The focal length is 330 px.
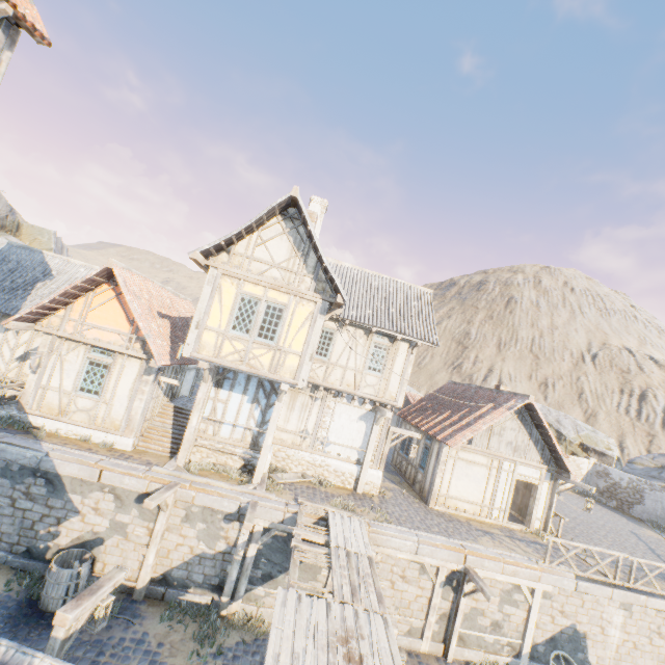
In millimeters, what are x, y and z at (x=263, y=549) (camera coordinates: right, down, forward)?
(-2211, 6933, 10641)

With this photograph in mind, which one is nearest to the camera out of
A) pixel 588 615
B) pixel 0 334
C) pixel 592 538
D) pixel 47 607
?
pixel 47 607

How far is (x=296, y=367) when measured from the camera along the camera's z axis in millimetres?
11125

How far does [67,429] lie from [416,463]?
15.2 metres

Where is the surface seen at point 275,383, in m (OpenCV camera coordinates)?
(-2.23, 2.03, 13.10)

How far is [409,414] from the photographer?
20500mm

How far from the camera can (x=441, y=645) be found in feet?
36.2

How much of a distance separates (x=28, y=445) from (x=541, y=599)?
58.0ft

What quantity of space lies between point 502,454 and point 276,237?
13825 millimetres

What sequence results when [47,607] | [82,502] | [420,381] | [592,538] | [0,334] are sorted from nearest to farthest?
1. [47,607]
2. [82,502]
3. [0,334]
4. [592,538]
5. [420,381]

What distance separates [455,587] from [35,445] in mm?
14339

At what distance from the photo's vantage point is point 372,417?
1506 centimetres

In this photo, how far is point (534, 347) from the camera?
65.4 m

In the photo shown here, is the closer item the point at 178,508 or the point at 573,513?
the point at 178,508

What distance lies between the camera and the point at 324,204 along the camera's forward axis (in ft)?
51.9

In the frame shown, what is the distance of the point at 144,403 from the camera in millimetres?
12359

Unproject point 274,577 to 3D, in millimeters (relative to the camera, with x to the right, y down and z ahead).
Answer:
(-1844, 7825, 10633)

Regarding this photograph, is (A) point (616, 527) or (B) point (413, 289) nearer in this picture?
(B) point (413, 289)

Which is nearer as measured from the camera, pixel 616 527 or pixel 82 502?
pixel 82 502

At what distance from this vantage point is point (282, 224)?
11.3 meters

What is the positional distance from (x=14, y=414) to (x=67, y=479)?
3.79 metres

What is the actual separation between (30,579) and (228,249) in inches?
439

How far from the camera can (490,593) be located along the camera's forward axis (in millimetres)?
9953
